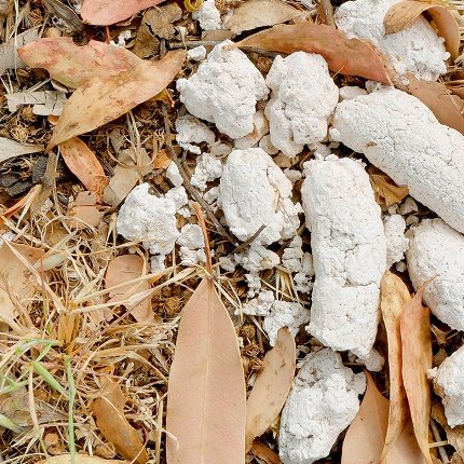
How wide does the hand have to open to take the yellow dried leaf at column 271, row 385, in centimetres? 1.2 centimetres.
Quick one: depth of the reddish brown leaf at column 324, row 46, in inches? 16.1 inches.
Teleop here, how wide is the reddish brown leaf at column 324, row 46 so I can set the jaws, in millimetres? 16 millimetres.
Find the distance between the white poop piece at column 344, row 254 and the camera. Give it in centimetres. 39.6 centimetres.
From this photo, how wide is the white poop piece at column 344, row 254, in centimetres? 2.5 centimetres.
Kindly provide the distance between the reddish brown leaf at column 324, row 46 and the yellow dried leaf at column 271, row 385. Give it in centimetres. 12.3 centimetres.
